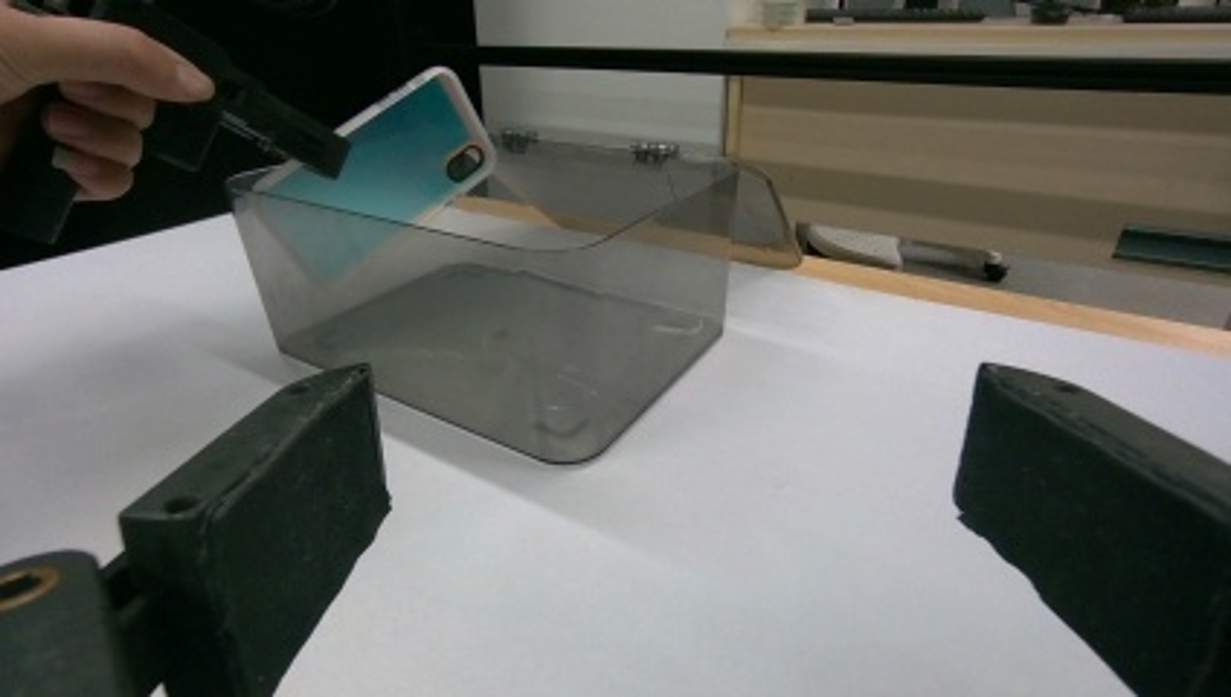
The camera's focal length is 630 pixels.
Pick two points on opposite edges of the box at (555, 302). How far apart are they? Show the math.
Real size ≈ 25.5 cm
Opposite edges: (256, 282), (725, 314)
Apparent size = √((725 − 256)² + (314 − 282)²) = 470 px
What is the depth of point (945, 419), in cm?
29.7
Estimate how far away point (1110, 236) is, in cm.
117.1
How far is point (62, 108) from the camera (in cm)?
25.7
